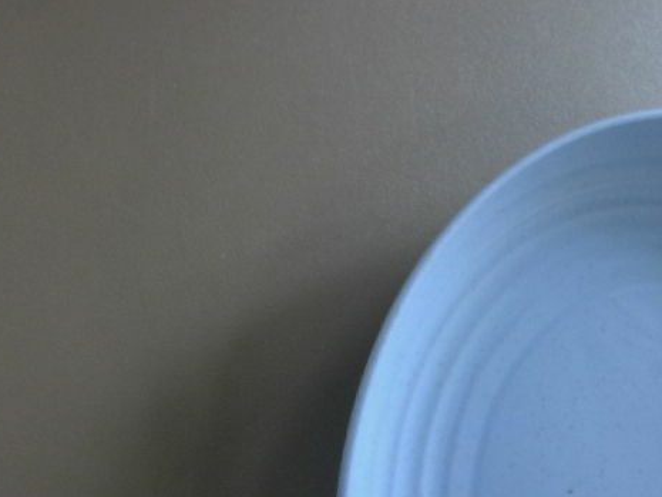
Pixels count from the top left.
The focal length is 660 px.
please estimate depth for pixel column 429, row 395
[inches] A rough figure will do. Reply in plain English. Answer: The distance between the lens and pixel column 429, row 395 is 7 in.
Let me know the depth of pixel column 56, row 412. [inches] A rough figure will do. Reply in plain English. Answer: The estimated depth of pixel column 56, row 412 from the camera is 6 in.
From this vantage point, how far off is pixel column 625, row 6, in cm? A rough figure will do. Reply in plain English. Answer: Measured from the camera, pixel column 625, row 6 is 23 cm away.
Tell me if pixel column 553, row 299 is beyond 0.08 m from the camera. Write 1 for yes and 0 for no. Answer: 1
